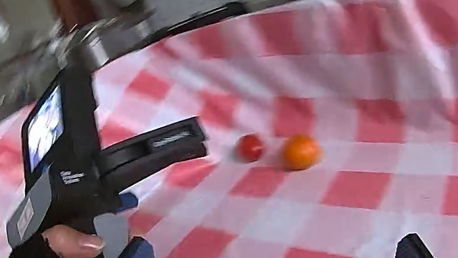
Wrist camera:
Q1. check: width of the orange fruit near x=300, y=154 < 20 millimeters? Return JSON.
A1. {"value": false}

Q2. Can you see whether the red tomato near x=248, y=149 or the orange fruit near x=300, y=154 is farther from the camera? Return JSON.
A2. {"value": "red tomato"}

